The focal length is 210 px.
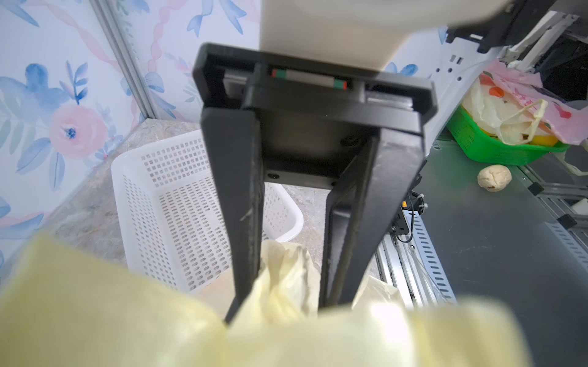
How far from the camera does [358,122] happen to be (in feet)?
0.227

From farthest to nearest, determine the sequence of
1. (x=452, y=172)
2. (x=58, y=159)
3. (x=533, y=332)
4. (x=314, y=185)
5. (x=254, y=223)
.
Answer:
(x=452, y=172)
(x=58, y=159)
(x=533, y=332)
(x=314, y=185)
(x=254, y=223)

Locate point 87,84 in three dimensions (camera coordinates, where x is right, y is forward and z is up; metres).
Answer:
(-0.498, 0.506, 0.235)

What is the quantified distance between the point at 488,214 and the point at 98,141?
3.374 feet

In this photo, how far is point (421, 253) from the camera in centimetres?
44.6

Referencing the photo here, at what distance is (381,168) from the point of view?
6.9 cm

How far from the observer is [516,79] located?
595 mm

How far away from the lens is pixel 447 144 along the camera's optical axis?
0.698 metres

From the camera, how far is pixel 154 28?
0.552m

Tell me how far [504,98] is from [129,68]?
1.071 meters

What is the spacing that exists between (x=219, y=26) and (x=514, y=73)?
33.59 inches

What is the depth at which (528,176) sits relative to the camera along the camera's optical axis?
61.9 centimetres

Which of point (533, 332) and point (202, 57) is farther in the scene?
point (533, 332)

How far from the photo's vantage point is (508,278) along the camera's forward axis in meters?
0.420

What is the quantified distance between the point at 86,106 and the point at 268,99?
2.232 feet

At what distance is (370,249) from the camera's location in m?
0.070

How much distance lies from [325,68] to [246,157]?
0.135ft

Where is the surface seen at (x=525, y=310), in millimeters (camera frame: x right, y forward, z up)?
(441, 383, -216)

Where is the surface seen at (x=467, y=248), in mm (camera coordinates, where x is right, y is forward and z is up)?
(397, 457, -130)

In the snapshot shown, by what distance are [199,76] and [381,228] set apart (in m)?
0.082

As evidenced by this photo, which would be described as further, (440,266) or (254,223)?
(440,266)

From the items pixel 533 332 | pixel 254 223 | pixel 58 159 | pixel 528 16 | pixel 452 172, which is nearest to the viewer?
pixel 254 223

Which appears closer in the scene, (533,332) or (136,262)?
(136,262)
